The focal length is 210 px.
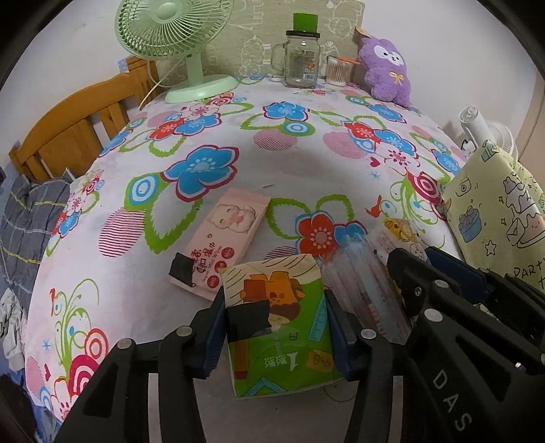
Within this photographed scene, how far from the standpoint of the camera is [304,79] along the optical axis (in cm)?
35.1

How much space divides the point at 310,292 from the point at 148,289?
11.3cm

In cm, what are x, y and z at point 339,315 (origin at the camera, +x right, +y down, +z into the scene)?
(2.9, 3.5, 8.8)

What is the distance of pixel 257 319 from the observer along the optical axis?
0.096m

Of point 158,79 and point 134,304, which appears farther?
point 158,79

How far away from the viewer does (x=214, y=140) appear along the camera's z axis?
0.764ft

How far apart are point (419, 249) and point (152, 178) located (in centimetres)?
25.3

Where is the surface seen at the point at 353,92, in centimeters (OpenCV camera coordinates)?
(18.7, -34.5, 38.4)

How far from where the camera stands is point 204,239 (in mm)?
143

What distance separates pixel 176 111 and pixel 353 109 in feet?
1.071

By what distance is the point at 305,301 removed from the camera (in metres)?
0.102

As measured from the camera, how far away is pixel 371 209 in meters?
0.173

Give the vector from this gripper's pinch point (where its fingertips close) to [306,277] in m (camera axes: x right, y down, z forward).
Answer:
(0.017, -0.014, -0.021)

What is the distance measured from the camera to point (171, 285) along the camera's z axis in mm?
132

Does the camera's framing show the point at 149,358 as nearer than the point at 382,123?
Yes

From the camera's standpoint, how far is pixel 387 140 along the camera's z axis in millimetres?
251

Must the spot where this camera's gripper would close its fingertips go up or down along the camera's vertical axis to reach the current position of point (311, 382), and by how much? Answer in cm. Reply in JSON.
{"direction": "down", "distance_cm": 3.1}

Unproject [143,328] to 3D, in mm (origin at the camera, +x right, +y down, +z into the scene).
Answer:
(-89, 62, 113)

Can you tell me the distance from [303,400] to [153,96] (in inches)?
26.75

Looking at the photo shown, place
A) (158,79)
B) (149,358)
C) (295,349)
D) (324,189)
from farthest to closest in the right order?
(158,79), (324,189), (295,349), (149,358)

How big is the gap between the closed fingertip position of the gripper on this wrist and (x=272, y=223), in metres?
0.056

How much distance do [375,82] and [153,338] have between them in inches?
23.44

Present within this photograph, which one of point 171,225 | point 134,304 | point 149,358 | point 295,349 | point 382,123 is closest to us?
point 149,358

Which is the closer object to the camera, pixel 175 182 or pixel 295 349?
pixel 295 349

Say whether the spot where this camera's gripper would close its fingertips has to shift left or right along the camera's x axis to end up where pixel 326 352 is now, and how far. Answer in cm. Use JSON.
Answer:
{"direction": "right", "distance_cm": 2.5}

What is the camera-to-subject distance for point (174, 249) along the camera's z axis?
14.8cm

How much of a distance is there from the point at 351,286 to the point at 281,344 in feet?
0.200
